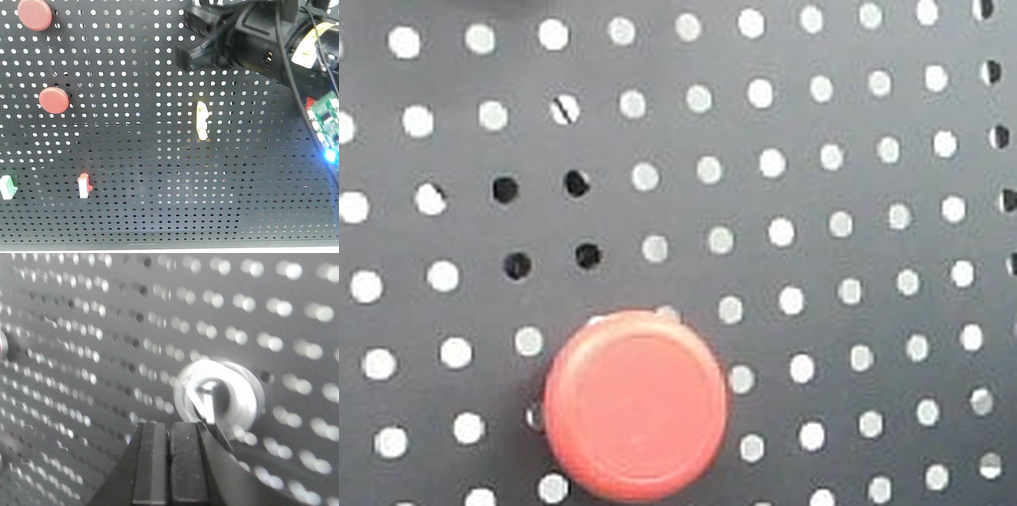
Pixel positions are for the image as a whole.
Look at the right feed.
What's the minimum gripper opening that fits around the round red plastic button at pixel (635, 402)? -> 0.04 metres
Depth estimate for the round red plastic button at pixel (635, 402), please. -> 0.27 metres
